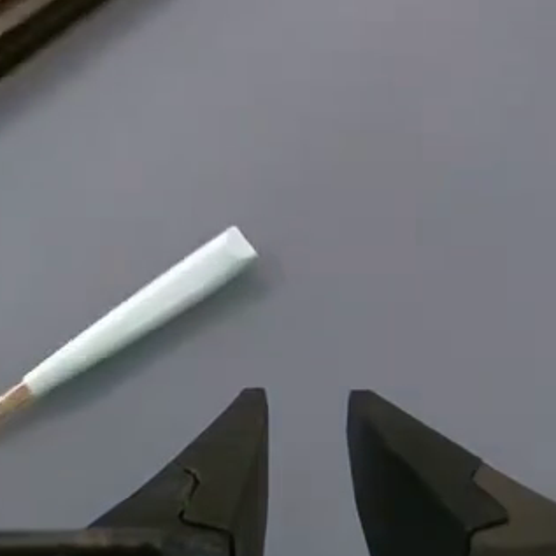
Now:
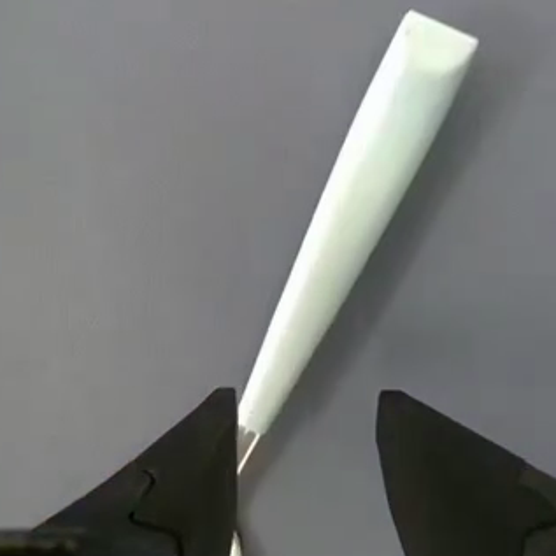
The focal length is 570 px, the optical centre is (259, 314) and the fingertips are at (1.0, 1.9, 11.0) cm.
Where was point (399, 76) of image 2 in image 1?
[214, 252]
